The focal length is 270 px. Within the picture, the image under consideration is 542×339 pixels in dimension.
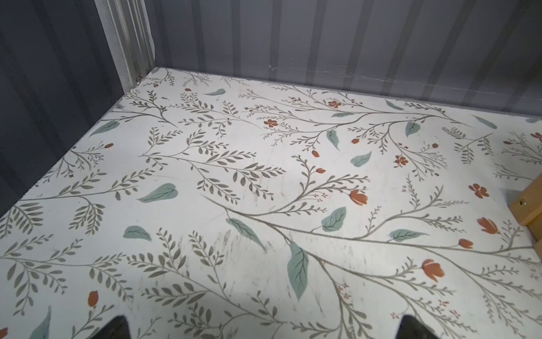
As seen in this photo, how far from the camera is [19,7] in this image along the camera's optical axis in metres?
0.251

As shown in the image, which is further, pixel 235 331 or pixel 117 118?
pixel 117 118

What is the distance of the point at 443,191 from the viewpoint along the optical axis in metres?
0.256

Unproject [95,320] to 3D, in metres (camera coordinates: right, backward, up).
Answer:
(-0.107, -0.161, -0.086)

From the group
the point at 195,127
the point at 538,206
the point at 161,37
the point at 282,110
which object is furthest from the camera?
the point at 161,37

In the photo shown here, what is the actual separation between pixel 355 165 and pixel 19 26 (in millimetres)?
347

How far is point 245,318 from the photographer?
16.8cm

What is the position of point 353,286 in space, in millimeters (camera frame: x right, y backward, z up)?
(57, -188, -75)

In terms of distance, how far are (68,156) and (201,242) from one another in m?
0.164

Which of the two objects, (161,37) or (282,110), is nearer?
(282,110)

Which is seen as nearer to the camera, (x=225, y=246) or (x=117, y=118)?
(x=225, y=246)

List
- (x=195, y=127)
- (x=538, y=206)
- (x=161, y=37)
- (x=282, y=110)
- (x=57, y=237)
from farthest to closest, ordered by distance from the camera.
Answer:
(x=161, y=37) → (x=282, y=110) → (x=195, y=127) → (x=538, y=206) → (x=57, y=237)

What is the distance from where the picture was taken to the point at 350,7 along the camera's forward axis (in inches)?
13.77

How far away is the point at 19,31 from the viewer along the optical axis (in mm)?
253

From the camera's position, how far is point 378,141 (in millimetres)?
301

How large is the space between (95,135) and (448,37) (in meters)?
0.434

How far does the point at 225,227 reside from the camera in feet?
0.698

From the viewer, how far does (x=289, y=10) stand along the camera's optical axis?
36.2 cm

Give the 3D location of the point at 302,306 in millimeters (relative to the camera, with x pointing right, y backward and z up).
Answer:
(20, -176, -83)

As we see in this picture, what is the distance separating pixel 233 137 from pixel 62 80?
21.3cm

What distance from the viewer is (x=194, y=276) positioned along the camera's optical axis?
0.605ft

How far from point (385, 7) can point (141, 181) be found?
1.118ft

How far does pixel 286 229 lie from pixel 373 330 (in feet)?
0.279
